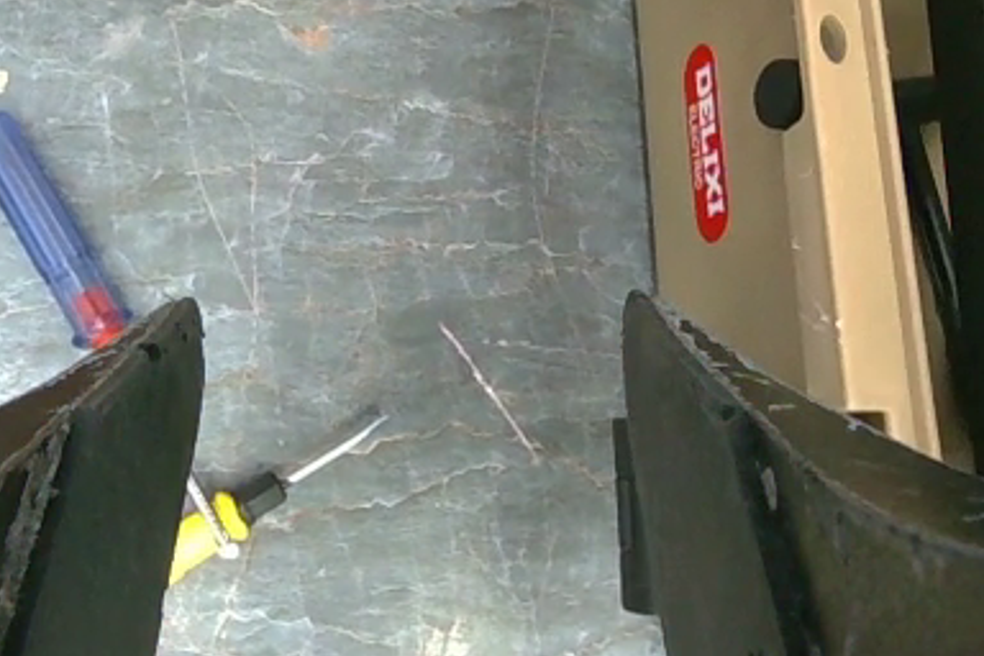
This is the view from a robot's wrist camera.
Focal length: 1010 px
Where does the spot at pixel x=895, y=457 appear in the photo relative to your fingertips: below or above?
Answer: below
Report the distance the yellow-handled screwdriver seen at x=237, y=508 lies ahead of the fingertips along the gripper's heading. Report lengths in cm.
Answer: 7.0 centimetres
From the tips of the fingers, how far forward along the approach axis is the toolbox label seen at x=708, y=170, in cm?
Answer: 17.6 centimetres
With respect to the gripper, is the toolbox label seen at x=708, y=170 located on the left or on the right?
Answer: right
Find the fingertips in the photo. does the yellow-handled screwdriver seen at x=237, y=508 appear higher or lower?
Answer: lower
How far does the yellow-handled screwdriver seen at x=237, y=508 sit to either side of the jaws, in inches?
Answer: left 2.6 inches
